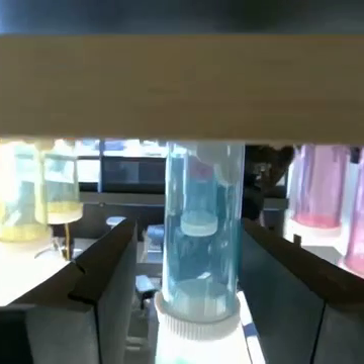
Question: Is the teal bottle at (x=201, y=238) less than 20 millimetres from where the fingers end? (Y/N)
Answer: Y.

